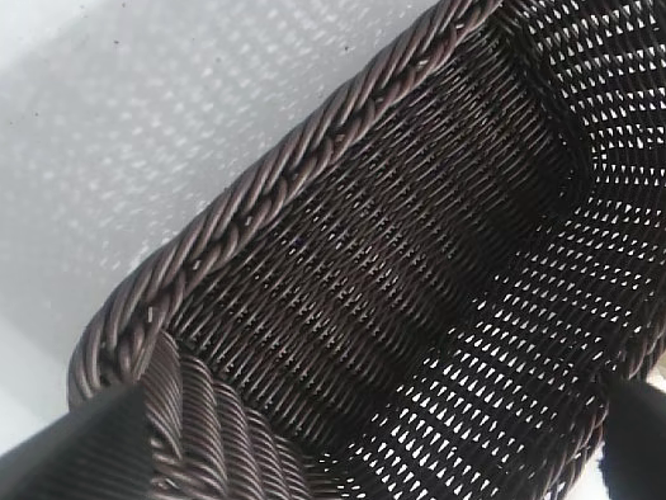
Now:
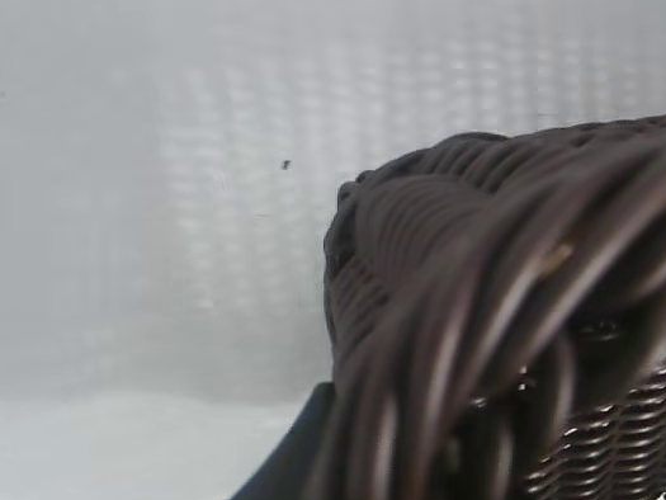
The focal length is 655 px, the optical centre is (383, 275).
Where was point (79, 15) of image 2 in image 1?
[78, 68]
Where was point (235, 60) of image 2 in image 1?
[170, 108]
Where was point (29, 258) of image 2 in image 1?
[15, 212]
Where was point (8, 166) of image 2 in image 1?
[14, 150]
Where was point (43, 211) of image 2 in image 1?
[31, 182]
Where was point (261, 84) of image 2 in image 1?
[185, 125]
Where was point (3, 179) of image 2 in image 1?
[9, 158]
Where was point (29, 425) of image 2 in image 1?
out of view
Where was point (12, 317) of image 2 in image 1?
out of view
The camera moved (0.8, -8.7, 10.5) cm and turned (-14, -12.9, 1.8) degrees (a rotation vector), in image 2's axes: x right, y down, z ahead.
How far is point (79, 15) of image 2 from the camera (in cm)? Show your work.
Match in image 1: (78, 68)
Lens distortion: small
With the camera's turn undone = (78, 68) rotated by (14, 12.9, -1.8) degrees = (212, -93)
Shift in x = 212 − 79 = 133 px
Pixels from centre = 212 − 383 = -171 px
Depth = (focal length × move right − pixels from centre × move ahead) ÷ shift = (655 × 0.8 − (-171) × 10.5) ÷ 133 = (524 − (-1795.5)) ÷ 133 = 2319.5 ÷ 133 = 17.4 cm
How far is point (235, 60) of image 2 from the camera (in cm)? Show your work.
Match in image 1: (170, 108)
Lens distortion: small
With the camera's turn undone = (170, 108) rotated by (14, 12.9, -1.8) degrees = (305, -60)
Shift in y = -60 − 60 = -120 px
Pixels from centre = -60 − 275 = -335 px
Depth = (focal length × move down − pixels from centre × move ahead) ÷ shift = (655 × (-8.7) − (-335) × 10.5) ÷ (-120) = (-5698.5 − (-3517.5)) ÷ (-120) = -2181 ÷ (-120) = 18.2 cm
